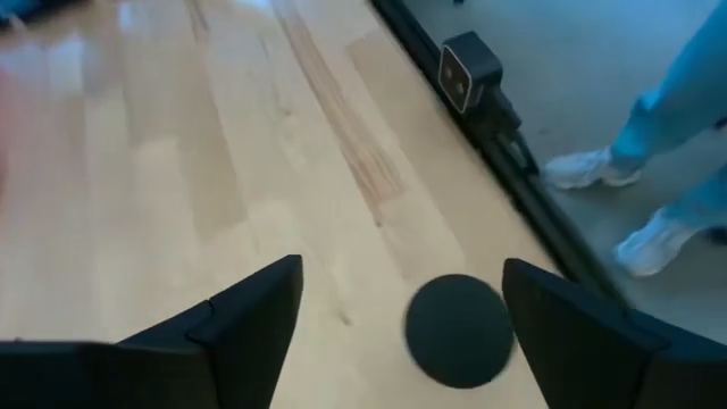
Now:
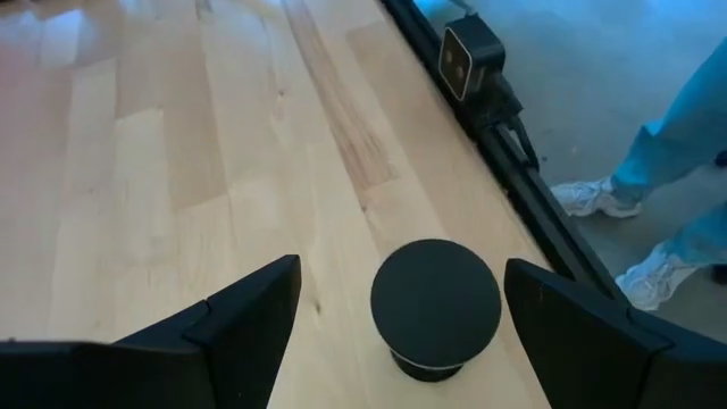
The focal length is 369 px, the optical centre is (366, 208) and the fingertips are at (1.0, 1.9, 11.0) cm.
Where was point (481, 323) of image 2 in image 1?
[496, 343]
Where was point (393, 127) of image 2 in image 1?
[399, 141]
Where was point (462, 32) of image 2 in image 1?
[460, 51]
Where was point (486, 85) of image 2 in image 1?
[485, 100]
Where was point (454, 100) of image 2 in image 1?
[456, 111]
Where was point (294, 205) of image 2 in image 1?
[313, 226]
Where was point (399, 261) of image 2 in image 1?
[428, 290]
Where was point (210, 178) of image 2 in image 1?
[231, 204]
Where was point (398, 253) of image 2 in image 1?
[427, 284]
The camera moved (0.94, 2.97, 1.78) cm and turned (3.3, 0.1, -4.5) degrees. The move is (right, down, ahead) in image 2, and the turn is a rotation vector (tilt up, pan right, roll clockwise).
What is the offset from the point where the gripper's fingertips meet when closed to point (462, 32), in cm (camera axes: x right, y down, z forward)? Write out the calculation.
Match in image 1: (460, 51)
Lens distortion: small
With the camera's turn undone = (460, 51) rotated by (-3.3, -0.1, 4.5) degrees = (468, 83)
Shift in y = 83 - 32 = 51 px
Pixels from centre = 83 - 208 = -125 px
Depth = (focal length * move down - pixels from centre * move ahead) / shift = (369 * 2.97 - (-125) * 1.78) / 51 = (1095.93 - (-222.5)) / 51 = 1318.43 / 51 = 25.9 cm
Right of the camera ~ 6.8 cm
Down from the camera ~ -12.5 cm
From the fingertips = (right, down, depth) - fingertips = (6.8, -12.5, 25.9) - (1.0, 1.9, 11.0) = (5.8, -14.4, 14.9) cm
Would the fingertips close on that exact spot? no
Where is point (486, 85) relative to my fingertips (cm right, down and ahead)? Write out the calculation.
Match in image 1: (485, 100)
Lens distortion: small
With the camera's turn undone = (485, 100) rotated by (-3.3, -0.1, 4.5) degrees = (490, 132)
Shift in y = 132 - 85 = 47 px
Pixels from centre = 132 - 208 = -76 px
Depth = (focal length * move down - pixels from centre * move ahead) / shift = (369 * 2.97 - (-76) * 1.78) / 47 = (1095.93 - (-135.28)) / 47 = 1231.21 / 47 = 26.2 cm
Right of the camera = (x - centre x) * depth / focal length = (486 - 366) * 26.2 / 369 = 8.5 cm
Down from the camera = (y - centre y) * depth / focal length = (85 - 208) * 26.2 / 369 = -8.7 cm
From the fingertips = (right, down, depth) - fingertips = (8.5, -8.7, 26.2) - (1.0, 1.9, 11.0) = (7.5, -10.6, 15.2) cm
Would the fingertips close on that exact spot? no
